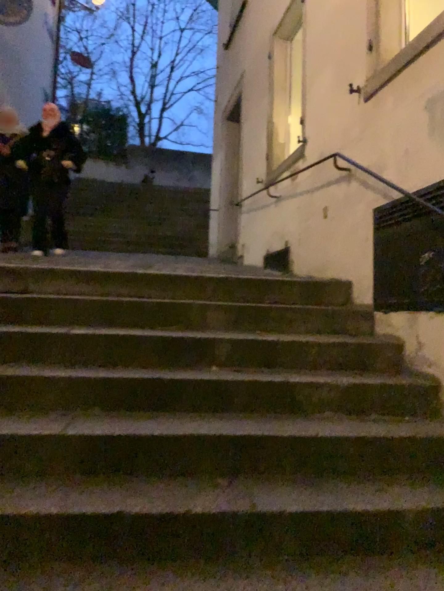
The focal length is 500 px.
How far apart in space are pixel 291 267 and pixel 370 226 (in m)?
1.36

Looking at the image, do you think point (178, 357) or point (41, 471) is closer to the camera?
point (41, 471)

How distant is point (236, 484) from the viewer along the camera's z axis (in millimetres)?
1769

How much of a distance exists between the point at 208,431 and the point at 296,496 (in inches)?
16.0

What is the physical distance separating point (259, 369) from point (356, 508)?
2.77 ft

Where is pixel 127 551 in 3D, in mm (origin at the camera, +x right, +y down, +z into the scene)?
(-290, 814, 1533)

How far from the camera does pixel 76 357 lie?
7.72ft

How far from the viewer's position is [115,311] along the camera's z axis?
2.76 m

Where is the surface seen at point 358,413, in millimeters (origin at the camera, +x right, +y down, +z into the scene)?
(607, 550, 2191)

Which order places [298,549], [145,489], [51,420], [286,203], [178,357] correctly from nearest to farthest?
[298,549] → [145,489] → [51,420] → [178,357] → [286,203]

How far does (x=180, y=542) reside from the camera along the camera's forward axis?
1577mm

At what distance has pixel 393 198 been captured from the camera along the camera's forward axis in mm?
2725

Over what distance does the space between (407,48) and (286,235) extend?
2.10 metres

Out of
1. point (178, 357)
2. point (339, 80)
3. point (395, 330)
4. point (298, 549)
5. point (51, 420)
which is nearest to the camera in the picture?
point (298, 549)

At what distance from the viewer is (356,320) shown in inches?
114

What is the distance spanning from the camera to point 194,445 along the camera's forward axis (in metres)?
1.93

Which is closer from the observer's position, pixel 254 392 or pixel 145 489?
pixel 145 489

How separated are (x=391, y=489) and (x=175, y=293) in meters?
1.67

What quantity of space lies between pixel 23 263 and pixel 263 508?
2.07 meters

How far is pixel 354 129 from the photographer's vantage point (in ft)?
10.7

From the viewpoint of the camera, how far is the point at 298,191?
4254 millimetres

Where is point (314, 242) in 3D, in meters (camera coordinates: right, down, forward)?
(0.72, -0.36, 3.81)

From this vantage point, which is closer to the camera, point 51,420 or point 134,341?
point 51,420
